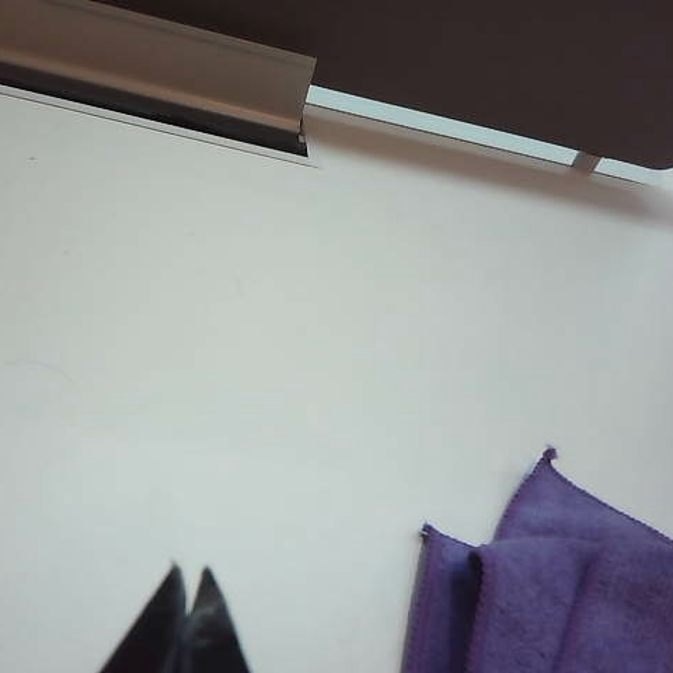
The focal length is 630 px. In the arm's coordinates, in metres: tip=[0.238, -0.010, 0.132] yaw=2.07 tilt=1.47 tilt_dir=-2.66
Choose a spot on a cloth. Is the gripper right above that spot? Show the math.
Cloth: pixel (578, 589)
Going straight down, the gripper lands: below the image
Gap right in the image ≈ 0.154 m
Gap up in the image ≈ 0.089 m
Image right, in the arm's axes = (cos(yaw), sin(yaw)) = (cos(2.07), sin(2.07)) = (-0.479, 0.878)
Image up, in the arm's axes = (-sin(yaw), cos(yaw)) = (-0.878, -0.479)
Move = gap right × image right + gap up × image up = 0.154 × (-0.479, 0.878) + 0.089 × (-0.878, -0.479) = (-0.152, 0.093) m
Goal = tip + move = (0.238, -0.010) + (-0.152, 0.093) = (0.086, 0.083) m
Length of the move = √((-0.152)² + 0.093²) = 0.178 m
Lined up (within 0.02 m)? 0.178 ≥ 0.02, so no
